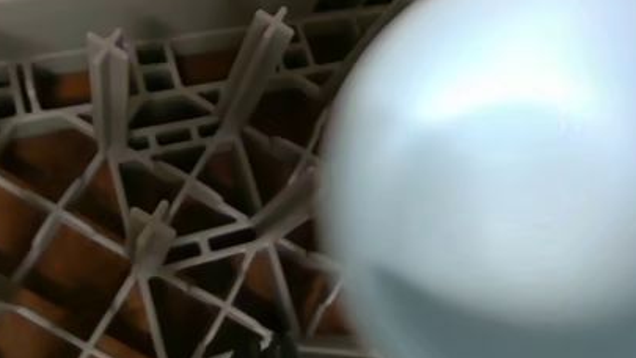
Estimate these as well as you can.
**Question:** Give me the depth of the spot at x=270, y=197.
(a) 0.227 m (b) 0.117 m
**Answer:** a

**Question:** Give me the depth of the spot at x=10, y=145.
(a) 0.199 m (b) 0.330 m (c) 0.121 m
**Answer:** a

**Question:** Give me the depth of the spot at x=88, y=338.
(a) 0.189 m (b) 0.101 m
**Answer:** a

